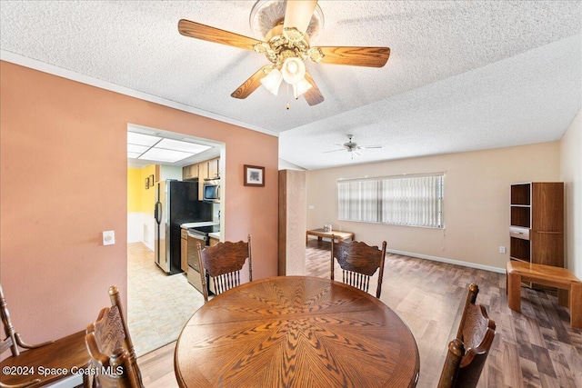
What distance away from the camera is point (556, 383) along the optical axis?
1.60m

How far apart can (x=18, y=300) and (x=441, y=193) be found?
6.17 m

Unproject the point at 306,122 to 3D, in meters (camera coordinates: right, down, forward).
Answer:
(0.21, -0.93, 2.69)

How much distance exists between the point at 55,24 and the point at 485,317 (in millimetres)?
2494

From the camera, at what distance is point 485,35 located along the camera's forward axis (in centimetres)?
124

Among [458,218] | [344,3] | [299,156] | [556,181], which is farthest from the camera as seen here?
[299,156]

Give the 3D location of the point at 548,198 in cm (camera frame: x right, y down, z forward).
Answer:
(371, 7, 300)

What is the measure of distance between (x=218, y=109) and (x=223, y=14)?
4.14 ft

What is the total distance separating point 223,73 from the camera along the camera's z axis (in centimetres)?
162

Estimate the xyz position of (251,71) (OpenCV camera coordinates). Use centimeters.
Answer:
(-30, -94, 160)

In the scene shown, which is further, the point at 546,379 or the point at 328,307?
the point at 546,379

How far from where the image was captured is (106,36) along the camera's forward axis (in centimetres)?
127

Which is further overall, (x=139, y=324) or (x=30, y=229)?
(x=139, y=324)

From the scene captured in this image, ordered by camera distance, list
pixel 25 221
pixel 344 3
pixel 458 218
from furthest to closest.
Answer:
pixel 458 218 > pixel 25 221 > pixel 344 3

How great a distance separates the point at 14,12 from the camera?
1.09 meters

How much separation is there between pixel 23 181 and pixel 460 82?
147 inches

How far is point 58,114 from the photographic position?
5.11 feet

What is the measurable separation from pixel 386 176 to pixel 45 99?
19.1 ft

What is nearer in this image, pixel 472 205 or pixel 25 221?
pixel 25 221

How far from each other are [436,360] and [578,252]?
233cm

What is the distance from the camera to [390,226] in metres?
5.43

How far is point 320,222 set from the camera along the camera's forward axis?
6.91 meters

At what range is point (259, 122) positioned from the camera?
2672 mm
